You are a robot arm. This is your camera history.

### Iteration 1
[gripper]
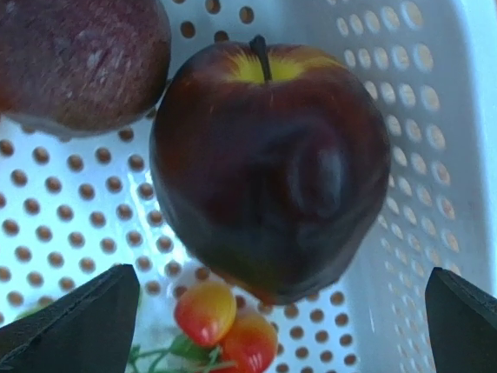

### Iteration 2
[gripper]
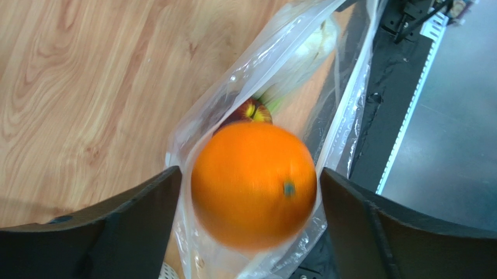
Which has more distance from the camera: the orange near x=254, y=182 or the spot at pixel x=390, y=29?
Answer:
The spot at pixel x=390, y=29.
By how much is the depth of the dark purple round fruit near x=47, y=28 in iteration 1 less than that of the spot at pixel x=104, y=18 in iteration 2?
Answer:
18.0 cm.
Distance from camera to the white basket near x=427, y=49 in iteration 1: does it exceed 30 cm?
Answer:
Nope.
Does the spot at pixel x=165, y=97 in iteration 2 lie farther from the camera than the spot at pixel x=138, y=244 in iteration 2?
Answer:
Yep.
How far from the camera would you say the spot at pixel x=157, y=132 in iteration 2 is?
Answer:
Around 35.3 cm.
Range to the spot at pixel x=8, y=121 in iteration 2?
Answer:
Around 31.6 cm.
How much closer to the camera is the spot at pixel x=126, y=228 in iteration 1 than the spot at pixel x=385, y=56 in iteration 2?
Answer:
18.3 cm.
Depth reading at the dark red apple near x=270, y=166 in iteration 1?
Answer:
Around 14.2 cm.
